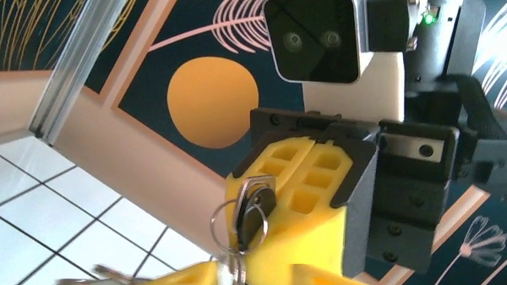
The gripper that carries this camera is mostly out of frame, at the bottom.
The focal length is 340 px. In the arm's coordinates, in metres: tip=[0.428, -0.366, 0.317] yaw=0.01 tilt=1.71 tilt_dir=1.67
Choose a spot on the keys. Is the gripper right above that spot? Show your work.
Keys: at (253, 211)
Going straight down, the gripper lands: below the picture
Offset right in the picture ≈ -0.006 m
Offset up in the picture ≈ 0.023 m
Picture right, in the arm's axes = (cos(yaw), sin(yaw)) = (cos(0.01), sin(0.01)) = (1.000, 0.010)
Picture up, in the arm's axes = (-sin(yaw), cos(yaw)) = (-0.010, 1.000)
Move = offset right × picture right + offset up × picture up = -0.006 × (1.000, 0.010) + 0.023 × (-0.010, 1.000) = (-0.006, 0.023) m
Target = tip + move = (0.428, -0.366) + (-0.006, 0.023) = (0.422, -0.343) m
Length of the move = √((-0.006)² + 0.023²) = 0.024 m
Lined up (within 0.02 m)? 0.024 ≥ 0.02, so no
